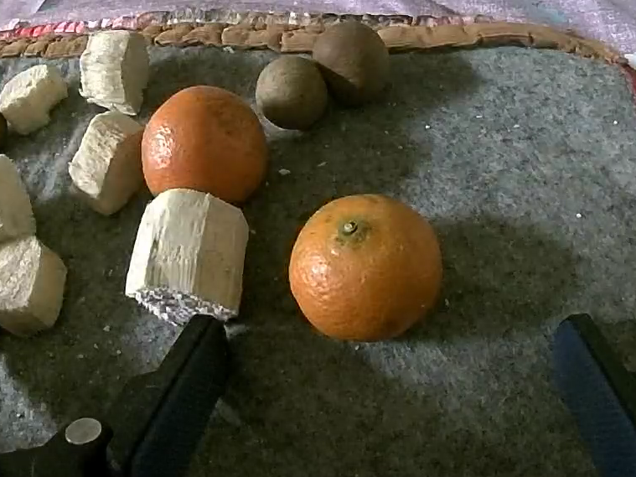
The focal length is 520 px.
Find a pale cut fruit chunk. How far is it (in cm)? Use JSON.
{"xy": [184, 271], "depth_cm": 10.4}
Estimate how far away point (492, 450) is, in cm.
10.2
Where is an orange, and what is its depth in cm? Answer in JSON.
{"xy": [366, 263], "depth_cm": 10.2}
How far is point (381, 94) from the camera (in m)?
0.166
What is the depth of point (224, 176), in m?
0.124
